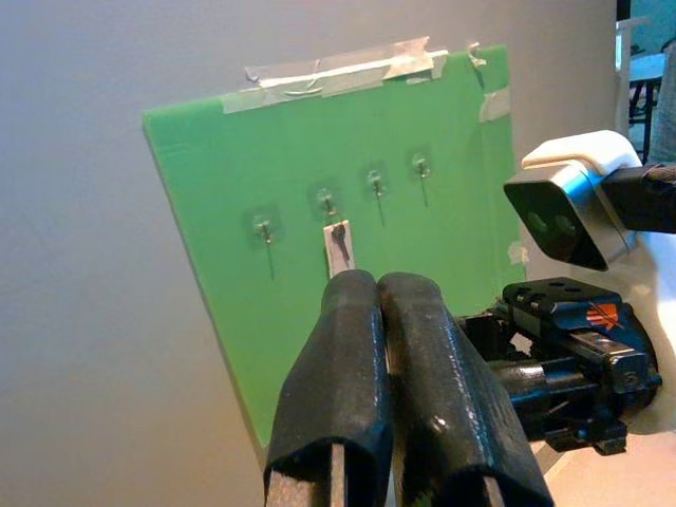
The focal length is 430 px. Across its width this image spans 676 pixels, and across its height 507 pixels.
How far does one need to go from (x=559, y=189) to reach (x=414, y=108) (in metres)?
0.533

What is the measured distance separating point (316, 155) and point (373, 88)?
13.1 centimetres

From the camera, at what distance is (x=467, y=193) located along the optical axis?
0.744 metres

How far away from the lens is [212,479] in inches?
23.75

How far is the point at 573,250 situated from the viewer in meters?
0.159

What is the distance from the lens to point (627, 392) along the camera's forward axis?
0.457ft

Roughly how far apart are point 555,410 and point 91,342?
485 mm

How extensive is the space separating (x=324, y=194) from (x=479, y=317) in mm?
421

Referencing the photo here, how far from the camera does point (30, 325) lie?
17.27 inches

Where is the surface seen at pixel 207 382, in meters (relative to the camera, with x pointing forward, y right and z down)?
(0.568, -0.179, 0.167)

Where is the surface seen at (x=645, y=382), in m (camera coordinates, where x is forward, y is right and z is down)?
(0.142, 0.100, 0.042)

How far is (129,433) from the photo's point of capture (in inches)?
20.55

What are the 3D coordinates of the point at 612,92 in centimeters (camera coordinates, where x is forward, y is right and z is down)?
(98.2, 61.5, -37.6)

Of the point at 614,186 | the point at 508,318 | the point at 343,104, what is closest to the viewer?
the point at 614,186

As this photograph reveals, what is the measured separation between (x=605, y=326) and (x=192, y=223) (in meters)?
0.451

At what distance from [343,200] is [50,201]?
1.133 feet

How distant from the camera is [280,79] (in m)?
0.532

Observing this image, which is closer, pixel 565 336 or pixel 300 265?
pixel 565 336

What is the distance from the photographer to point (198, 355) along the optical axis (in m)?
0.552

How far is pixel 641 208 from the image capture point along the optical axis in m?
0.138

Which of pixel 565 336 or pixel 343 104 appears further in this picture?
pixel 343 104

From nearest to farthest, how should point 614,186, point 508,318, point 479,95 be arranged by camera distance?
point 614,186, point 508,318, point 479,95

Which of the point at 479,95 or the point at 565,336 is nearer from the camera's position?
the point at 565,336
